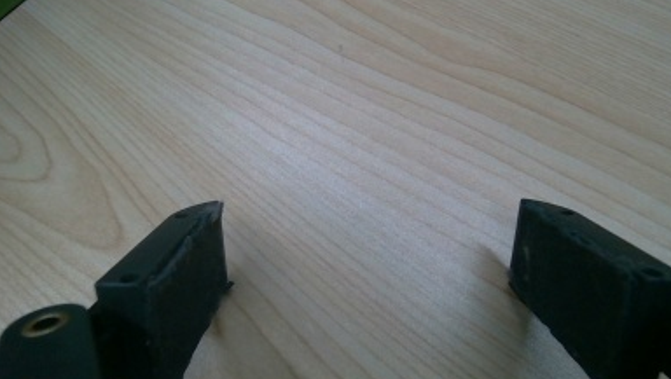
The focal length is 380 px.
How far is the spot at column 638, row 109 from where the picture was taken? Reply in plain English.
The range from the camera to the spot at column 638, row 109 is 15.8 centimeters.
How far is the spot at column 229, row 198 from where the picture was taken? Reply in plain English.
The range from the camera to the spot at column 229, row 198 is 14.1 centimeters.
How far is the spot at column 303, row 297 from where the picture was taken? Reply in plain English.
The range from the camera to the spot at column 303, row 297 is 12.3 centimeters.
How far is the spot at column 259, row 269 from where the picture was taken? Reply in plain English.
The range from the camera to the spot at column 259, row 269 is 12.8 centimeters.
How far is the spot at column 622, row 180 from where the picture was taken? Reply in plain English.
The range from the camera to the spot at column 622, row 180 is 14.2 centimeters.
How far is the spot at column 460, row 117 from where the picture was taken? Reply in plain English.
The range from the camera to the spot at column 460, row 117 is 15.6 centimeters.
